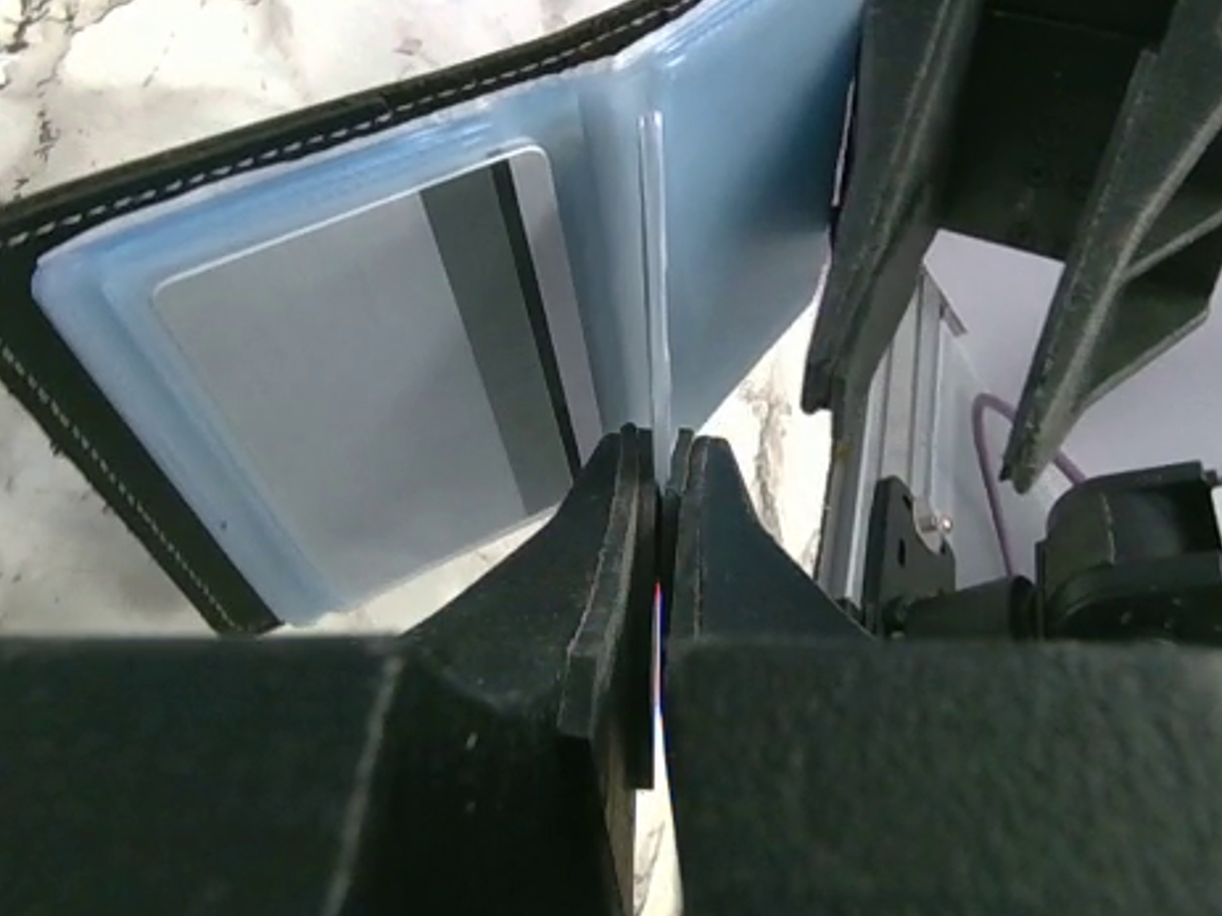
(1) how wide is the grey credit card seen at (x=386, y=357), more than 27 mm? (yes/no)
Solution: yes
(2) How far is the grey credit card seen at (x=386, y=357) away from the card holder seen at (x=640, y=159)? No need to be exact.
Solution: 46 mm
